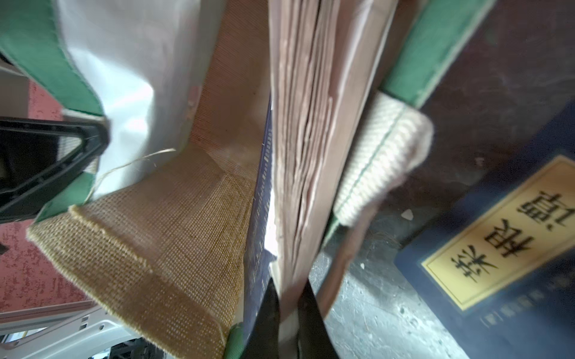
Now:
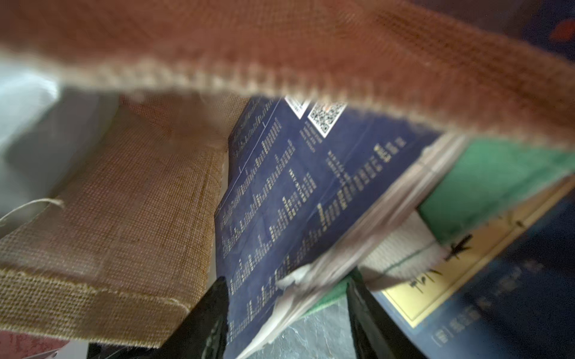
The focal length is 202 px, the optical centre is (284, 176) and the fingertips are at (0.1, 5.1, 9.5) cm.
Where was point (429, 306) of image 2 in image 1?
[483, 293]
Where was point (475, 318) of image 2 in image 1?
[527, 306]
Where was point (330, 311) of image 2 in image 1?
[372, 296]
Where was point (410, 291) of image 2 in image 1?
[462, 279]
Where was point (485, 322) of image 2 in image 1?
[539, 311]
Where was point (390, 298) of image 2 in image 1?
[440, 281]
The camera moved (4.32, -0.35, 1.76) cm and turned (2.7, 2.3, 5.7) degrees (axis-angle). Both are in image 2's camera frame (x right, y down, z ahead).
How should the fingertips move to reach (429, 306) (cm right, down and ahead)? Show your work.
Match in image 1: (483, 293)
Lens distortion: small
Without the rotation = (483, 293) rotated by (-2.7, -2.3, -5.7) degrees = (483, 281)
Disparity in x = 483 − 429 = 54 px
Pixels from centre = 483 − 284 = 199 px
Depth = (focal length × move right − pixels from centre × move ahead) / disparity = (202 × 4.32 − 199 × 1.76) / 54 = (872.64 − 350.24) / 54 = 522.4 / 54 = 9.7 cm
Right of the camera ≈ 7.0 cm
Down from the camera ≈ 5.9 cm
Offset = (right, down, depth) − fingertips = (7.0, 5.9, 9.7) − (0.1, 5.1, 9.5) = (6.9, 0.8, 0.2) cm
Would the fingertips close on that exact spot? no
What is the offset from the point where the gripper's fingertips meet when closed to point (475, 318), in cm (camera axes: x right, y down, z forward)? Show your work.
Match in image 1: (527, 306)
Lens distortion: small
Without the rotation = (527, 306) rotated by (-2.7, -2.3, -5.7) degrees = (526, 289)
Disparity in x = 526 − 475 = 51 px
Pixels from centre = 526 − 284 = 242 px
Depth = (focal length × move right − pixels from centre × move ahead) / disparity = (202 × 4.32 − 242 × 1.76) / 51 = (872.64 − 425.92) / 51 = 446.72 / 51 = 8.8 cm
Right of the camera ≈ 8.4 cm
Down from the camera ≈ 5.8 cm
Offset = (right, down, depth) − fingertips = (8.4, 5.8, 8.8) − (0.1, 5.1, 9.5) = (8.3, 0.7, -0.7) cm
Would the fingertips close on that exact spot? no
